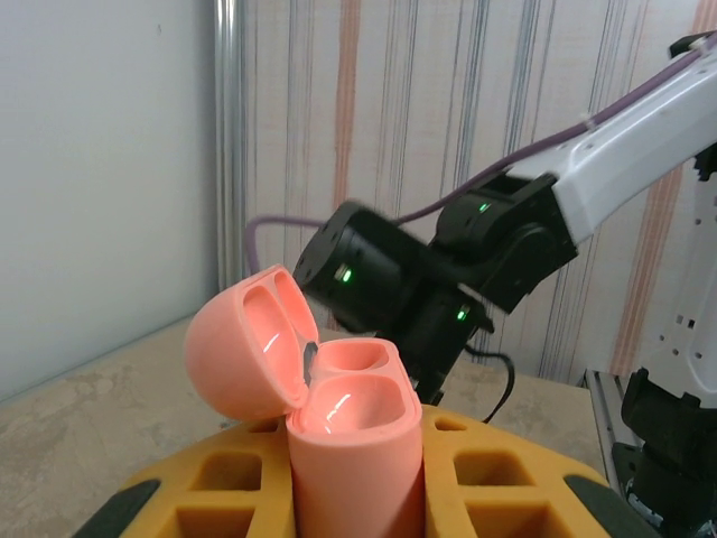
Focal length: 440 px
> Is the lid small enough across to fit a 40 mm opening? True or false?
True.
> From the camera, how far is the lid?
Approximately 67 mm.
